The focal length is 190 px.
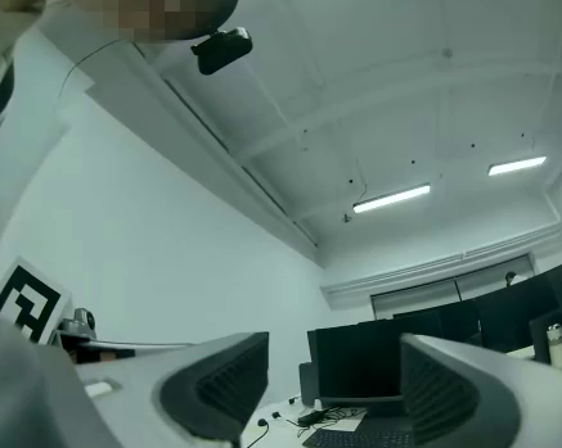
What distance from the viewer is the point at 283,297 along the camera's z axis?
2.522m

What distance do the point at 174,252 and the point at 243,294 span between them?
81.3 cm

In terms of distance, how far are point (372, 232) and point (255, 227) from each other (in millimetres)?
2556

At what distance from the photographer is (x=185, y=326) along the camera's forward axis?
1.347 m

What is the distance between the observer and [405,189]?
93.56 inches

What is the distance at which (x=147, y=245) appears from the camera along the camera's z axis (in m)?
1.361

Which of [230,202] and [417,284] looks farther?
[417,284]

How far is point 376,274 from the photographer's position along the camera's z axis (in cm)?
320.7

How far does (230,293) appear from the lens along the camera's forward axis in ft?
6.064

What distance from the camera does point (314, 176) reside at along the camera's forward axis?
309.9cm

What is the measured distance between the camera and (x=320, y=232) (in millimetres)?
4320

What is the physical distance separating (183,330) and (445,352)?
1.674 meters

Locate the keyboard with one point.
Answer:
(362, 439)

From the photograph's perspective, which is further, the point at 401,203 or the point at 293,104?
the point at 401,203

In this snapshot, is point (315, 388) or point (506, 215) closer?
point (315, 388)

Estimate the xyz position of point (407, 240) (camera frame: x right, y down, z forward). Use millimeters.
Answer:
(2438, 302, 3269)

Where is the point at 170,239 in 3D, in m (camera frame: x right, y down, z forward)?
(-0.899, 0.111, 1.549)

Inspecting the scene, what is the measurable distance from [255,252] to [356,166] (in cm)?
197.3
